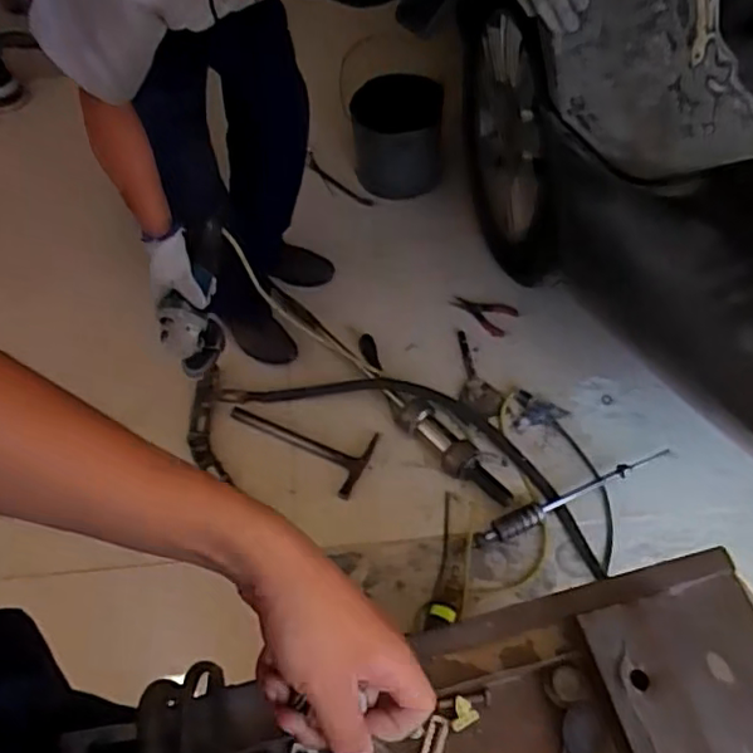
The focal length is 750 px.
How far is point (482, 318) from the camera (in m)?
1.681
